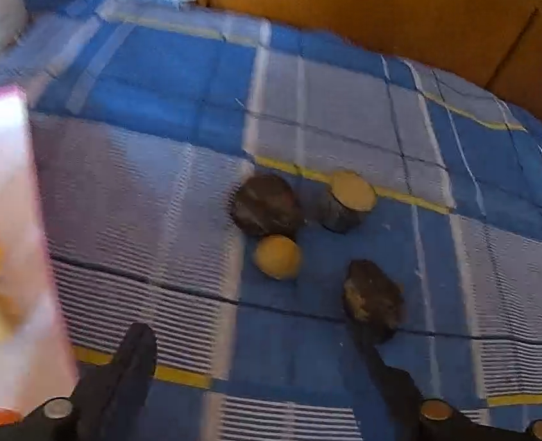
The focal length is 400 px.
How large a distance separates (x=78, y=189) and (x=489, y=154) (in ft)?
1.253

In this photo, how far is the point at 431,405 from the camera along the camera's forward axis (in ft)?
0.247

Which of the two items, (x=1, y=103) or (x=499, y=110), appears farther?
(x=499, y=110)

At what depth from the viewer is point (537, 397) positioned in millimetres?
219

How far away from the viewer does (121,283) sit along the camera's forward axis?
0.636 ft

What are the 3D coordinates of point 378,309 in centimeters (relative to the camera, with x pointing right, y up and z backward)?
(5.6, -4.6, -19.8)

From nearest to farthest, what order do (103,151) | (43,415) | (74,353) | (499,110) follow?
(43,415), (74,353), (103,151), (499,110)

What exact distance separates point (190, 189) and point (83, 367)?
0.126m

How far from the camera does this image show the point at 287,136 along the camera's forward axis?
294 millimetres

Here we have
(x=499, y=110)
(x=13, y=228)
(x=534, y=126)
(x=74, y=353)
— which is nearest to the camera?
(x=74, y=353)

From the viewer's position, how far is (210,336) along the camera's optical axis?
19.3cm

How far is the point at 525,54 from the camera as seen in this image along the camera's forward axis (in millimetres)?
415

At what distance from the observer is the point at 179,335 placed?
18.8 centimetres

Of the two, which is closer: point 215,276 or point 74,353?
point 74,353

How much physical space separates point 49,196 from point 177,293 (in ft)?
0.326

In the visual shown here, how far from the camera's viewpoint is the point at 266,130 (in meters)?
0.291

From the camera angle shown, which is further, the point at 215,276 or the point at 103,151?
the point at 103,151

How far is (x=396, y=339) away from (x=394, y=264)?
0.053 metres

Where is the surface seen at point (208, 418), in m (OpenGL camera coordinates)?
(-0.029, -0.094, -0.168)

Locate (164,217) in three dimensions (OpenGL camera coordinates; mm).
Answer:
(-62, 2, -225)

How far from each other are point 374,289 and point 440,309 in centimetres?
7.6

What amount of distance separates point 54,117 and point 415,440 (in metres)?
0.278

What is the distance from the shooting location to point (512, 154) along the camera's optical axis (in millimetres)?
380
